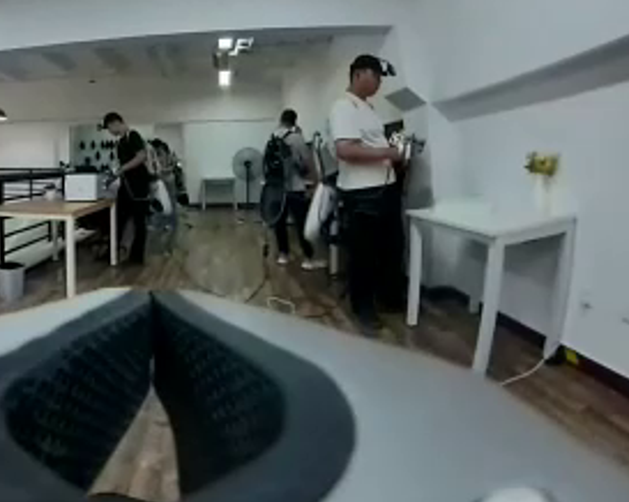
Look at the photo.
Tell me the distance from the camera to the surface at (19, 160).

Roughly 3.69 metres.

Am I right that the surface at (38, 263) is closer to the camera than the surface at (342, 187), or not?

No.

Between the surface at (19, 160) and the surface at (1, 102), how far is it?

About 0.99 metres apart.

Tell me the distance from the viewpoint to the surface at (429, 123).

2.84 metres.

